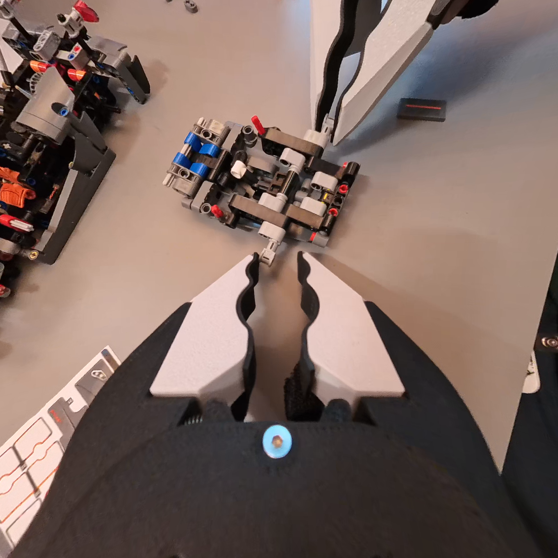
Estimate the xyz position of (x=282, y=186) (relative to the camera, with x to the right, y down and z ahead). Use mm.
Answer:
(2, -57, 143)

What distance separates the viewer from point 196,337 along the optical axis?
0.08 meters

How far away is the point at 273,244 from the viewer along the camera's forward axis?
5.56 inches

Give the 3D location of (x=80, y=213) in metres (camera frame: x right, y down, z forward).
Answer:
(-0.156, -0.052, 0.184)

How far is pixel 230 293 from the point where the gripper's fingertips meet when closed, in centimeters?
6.1

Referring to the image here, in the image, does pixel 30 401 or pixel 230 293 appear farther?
pixel 30 401

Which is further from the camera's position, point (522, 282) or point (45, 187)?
point (45, 187)

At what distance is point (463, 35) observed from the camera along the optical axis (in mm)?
185

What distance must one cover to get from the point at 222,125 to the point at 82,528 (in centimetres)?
19.4

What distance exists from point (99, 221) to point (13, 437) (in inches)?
6.03

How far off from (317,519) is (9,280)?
10.08 inches

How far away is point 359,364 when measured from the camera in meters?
0.07

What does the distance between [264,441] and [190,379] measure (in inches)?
1.08

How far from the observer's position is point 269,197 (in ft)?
0.46

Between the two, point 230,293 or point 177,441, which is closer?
point 177,441

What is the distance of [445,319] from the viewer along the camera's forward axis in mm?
139

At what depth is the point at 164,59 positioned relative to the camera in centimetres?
21.7

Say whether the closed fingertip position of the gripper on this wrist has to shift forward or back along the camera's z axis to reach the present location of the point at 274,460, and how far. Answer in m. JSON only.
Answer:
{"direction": "back", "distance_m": 0.105}

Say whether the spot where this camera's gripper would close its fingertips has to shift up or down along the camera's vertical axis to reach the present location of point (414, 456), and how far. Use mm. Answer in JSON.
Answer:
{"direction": "down", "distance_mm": 51}

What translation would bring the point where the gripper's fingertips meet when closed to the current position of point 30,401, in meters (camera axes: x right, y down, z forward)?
(-0.164, 0.096, 0.003)

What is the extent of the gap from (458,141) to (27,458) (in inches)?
13.87

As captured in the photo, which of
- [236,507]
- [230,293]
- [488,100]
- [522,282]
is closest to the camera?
[236,507]

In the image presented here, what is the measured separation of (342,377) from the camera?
0.216 feet

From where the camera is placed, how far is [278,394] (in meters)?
0.14

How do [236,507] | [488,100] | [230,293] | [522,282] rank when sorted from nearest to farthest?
[236,507] < [230,293] < [522,282] < [488,100]

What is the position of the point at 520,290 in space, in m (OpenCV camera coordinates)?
(0.142, 0.007, 0.138)

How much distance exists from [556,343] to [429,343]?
95mm
